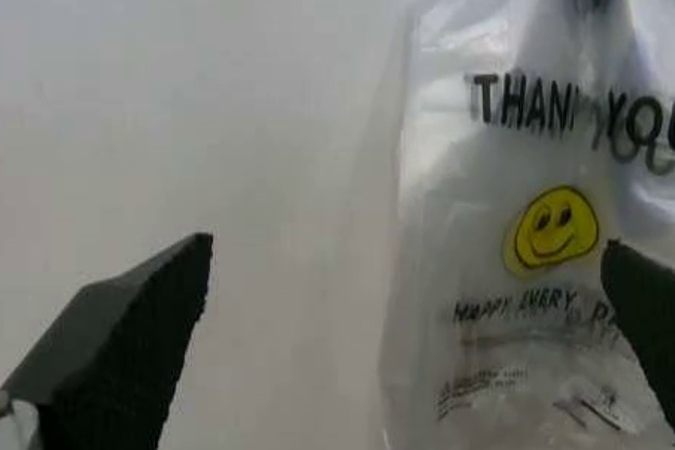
Input: Give the depth of the yellow smiley relative to the camera.
1) 44 cm 2) 95 cm
Output: 1
Input: Could a parallel gripper set to 10 cm close around the yellow smiley?
1) Yes 2) No
Output: 1
